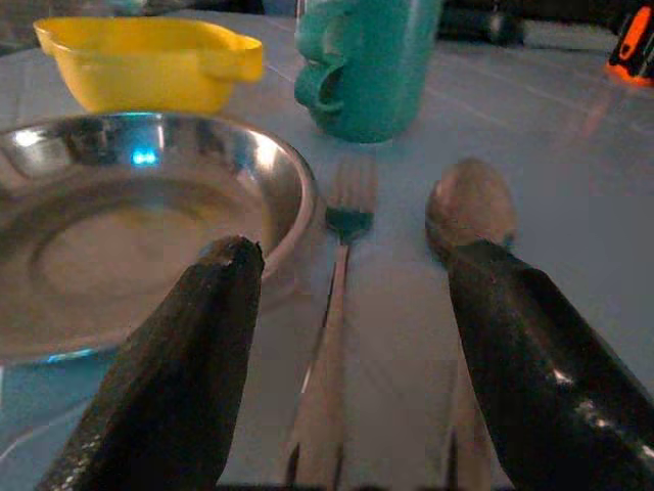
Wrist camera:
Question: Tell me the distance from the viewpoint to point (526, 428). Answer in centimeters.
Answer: It's 6 cm away.

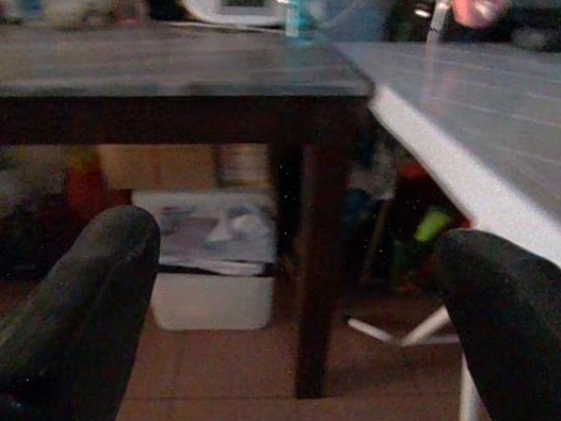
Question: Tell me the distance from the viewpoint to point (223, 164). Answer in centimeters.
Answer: It's 116 cm away.

